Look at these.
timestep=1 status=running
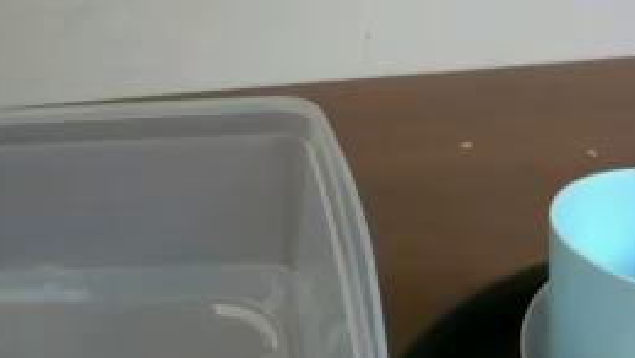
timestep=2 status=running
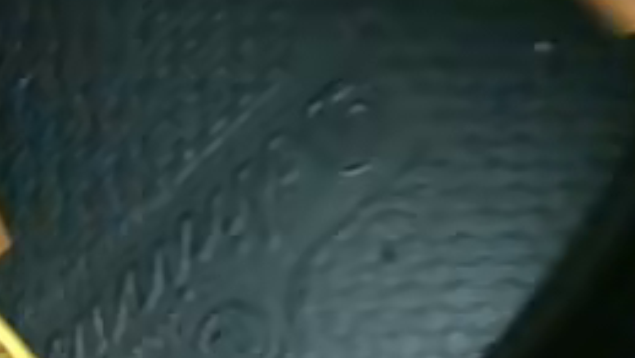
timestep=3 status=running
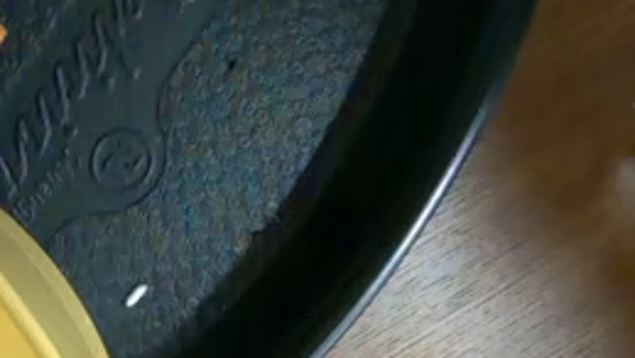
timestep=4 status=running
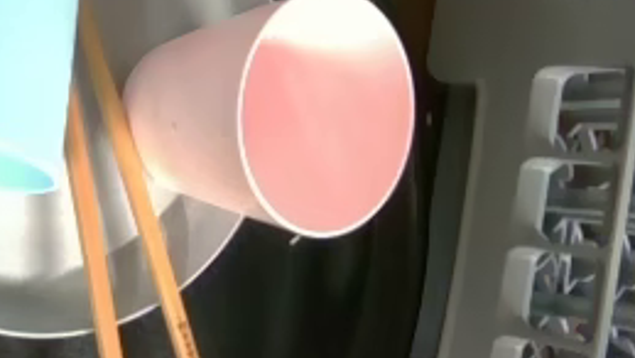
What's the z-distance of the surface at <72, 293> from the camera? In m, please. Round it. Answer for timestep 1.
around 0.38 meters

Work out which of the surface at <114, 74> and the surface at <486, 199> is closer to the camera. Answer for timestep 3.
the surface at <114, 74>

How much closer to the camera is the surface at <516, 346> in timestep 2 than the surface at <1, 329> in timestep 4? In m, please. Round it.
0.09 meters

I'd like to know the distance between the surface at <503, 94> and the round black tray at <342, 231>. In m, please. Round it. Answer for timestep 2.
around 0.04 meters

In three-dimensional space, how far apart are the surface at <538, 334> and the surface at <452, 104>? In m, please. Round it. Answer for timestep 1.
around 0.28 meters

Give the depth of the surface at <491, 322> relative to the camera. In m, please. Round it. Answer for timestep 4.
around 0.37 meters

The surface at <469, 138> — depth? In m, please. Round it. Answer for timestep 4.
around 0.40 meters

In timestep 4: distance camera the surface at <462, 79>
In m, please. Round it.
around 0.40 meters

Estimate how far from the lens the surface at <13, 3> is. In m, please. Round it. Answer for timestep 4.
around 0.20 meters

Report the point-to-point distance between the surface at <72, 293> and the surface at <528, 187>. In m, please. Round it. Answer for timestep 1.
around 0.27 meters

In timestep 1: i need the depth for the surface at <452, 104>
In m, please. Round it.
around 0.60 meters

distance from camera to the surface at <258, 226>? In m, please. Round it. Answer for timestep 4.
around 0.35 meters

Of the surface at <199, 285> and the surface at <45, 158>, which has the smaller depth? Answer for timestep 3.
the surface at <45, 158>

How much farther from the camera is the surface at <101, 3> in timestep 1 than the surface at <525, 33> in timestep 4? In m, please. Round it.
0.19 meters

